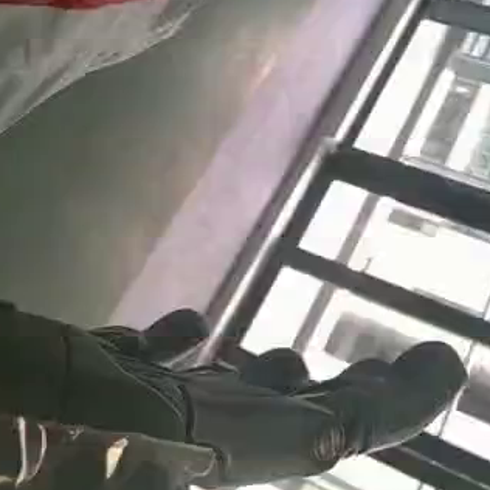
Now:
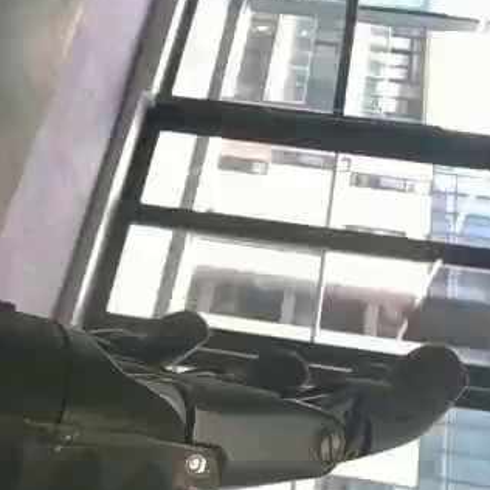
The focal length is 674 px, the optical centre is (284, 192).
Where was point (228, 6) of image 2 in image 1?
[431, 67]
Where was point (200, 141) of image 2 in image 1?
[372, 198]
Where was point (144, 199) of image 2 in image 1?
[303, 244]
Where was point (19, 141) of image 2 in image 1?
[172, 193]
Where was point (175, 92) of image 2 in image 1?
[359, 143]
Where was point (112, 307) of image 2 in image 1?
[245, 344]
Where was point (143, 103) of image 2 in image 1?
[324, 148]
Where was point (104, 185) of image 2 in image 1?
[267, 221]
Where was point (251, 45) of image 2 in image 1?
[446, 106]
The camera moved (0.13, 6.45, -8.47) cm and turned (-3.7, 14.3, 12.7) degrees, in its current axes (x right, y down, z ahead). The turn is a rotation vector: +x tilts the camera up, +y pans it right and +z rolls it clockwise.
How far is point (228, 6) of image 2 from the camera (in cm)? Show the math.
Match in image 1: (431, 67)
Lens distortion: small
With the camera's turn undone = (431, 67) rotated by (3.7, -14.3, -12.7) degrees = (227, 13)
Parallax in y = 13 - 6 = 7 px, too small to triangulate
Depth by eye ≈ 358.8 cm
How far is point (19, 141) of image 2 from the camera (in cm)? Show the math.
Match in image 1: (172, 193)
Lens distortion: small
With the camera's turn undone = (172, 193) rotated by (3.7, -14.3, -12.7) degrees = (-13, 194)
Parallax in y = 194 - 141 = 53 px
Pixels from centre = 194 - 192 = 2 px
Depth = (focal length · move down - pixels from centre · move ahead) / parallax = (674 · 6.45 - 2 · (-8.47)) / 53 = (4347.3 - (-16.94)) / 53 = 4364.24 / 53 = 82.3 cm
